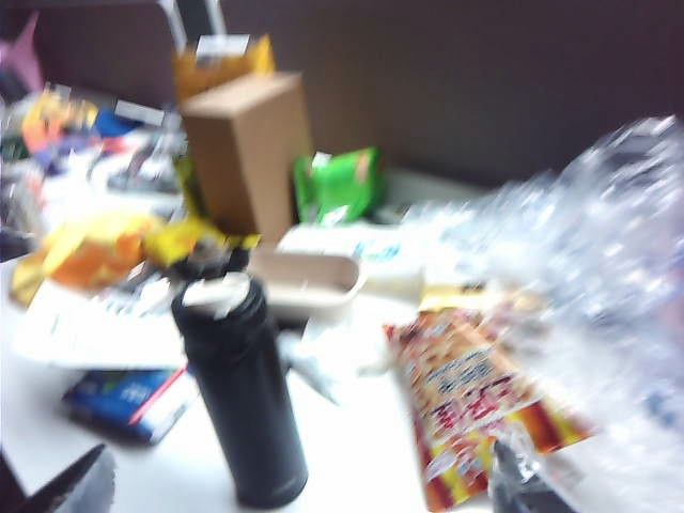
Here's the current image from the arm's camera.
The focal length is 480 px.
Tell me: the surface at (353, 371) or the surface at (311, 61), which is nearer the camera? surface at (353, 371)
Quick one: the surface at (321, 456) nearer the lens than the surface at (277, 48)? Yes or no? Yes
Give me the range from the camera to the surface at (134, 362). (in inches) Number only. 19.7
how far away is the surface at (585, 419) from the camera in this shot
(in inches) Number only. 14.6
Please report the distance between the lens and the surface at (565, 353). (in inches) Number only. 15.8
